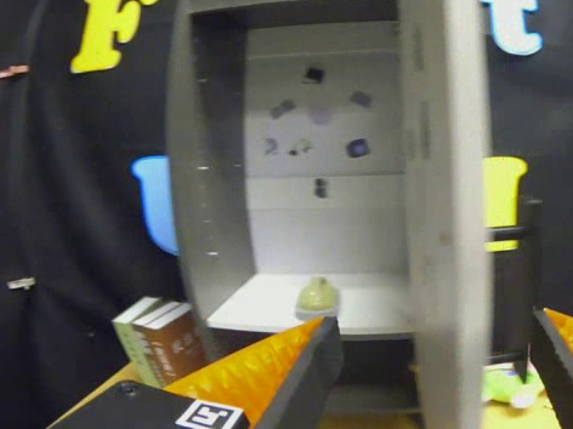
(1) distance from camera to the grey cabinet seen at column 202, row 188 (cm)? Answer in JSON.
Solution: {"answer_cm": 65.1}
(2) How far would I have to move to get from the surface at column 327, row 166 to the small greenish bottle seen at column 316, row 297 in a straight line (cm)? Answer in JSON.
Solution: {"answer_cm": 31.6}
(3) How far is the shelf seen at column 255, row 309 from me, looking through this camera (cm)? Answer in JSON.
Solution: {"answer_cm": 66.8}
